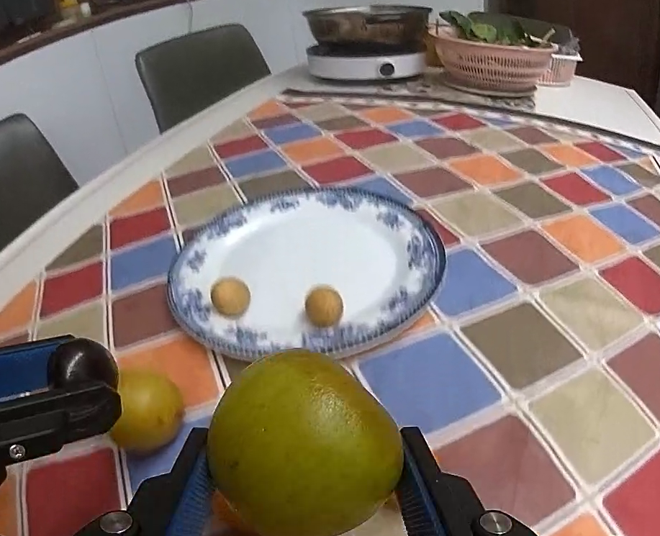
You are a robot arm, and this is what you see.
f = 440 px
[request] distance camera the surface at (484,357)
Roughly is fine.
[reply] 0.27m
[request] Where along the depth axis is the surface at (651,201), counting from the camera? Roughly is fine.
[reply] 0.42m
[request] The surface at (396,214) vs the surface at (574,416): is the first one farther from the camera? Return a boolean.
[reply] True
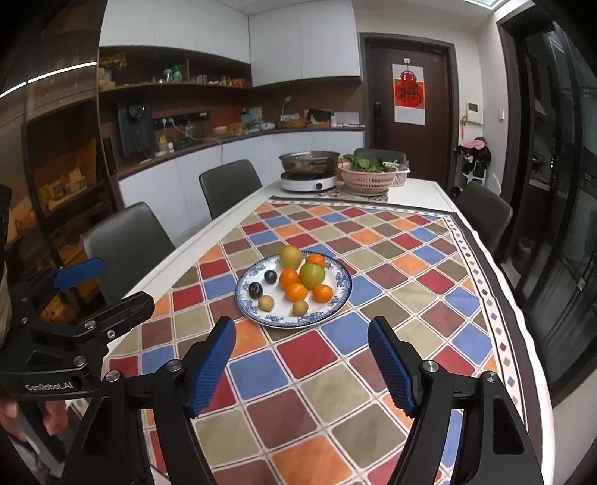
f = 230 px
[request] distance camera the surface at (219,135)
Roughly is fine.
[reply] 1.60m
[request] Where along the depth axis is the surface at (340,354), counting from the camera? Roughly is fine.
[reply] 0.30m
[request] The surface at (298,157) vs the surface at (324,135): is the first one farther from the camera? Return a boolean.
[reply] False
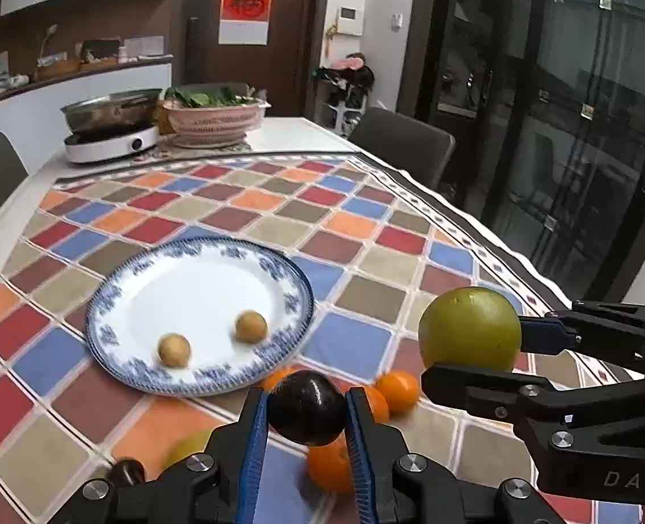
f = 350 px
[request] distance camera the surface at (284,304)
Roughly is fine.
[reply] 0.32m
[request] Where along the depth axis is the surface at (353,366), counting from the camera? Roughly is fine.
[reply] 0.28m
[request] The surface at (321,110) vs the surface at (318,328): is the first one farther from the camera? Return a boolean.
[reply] True
